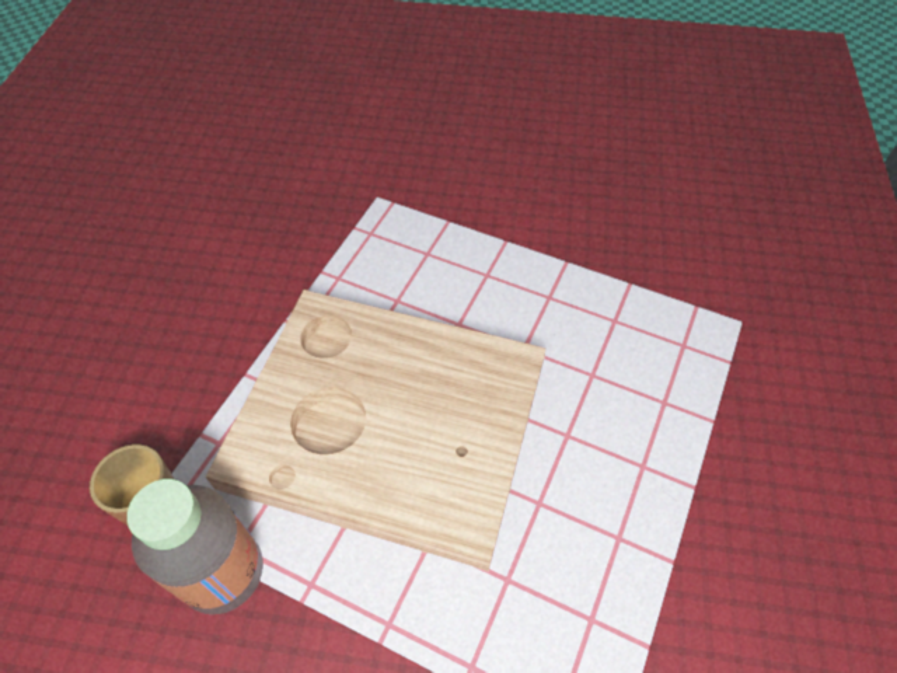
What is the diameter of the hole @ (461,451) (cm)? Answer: approx. 0.8 centimeters
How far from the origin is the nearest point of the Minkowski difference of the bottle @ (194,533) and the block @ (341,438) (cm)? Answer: approx. 1.9 centimeters
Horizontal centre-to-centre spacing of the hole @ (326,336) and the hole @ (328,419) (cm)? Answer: approx. 6.5 centimeters
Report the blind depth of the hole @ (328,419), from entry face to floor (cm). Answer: approx. 1.7 centimeters
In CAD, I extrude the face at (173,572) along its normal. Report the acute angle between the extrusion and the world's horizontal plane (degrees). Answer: approx. 31 deg
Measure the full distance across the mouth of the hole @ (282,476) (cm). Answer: approx. 1.6 centimeters
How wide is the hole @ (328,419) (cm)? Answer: approx. 4.9 centimeters
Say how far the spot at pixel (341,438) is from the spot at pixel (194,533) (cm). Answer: approx. 13.4 centimeters
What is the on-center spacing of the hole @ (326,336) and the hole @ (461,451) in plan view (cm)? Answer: approx. 12.8 centimeters
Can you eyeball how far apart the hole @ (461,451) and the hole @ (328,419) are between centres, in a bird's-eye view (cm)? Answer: approx. 8.8 centimeters
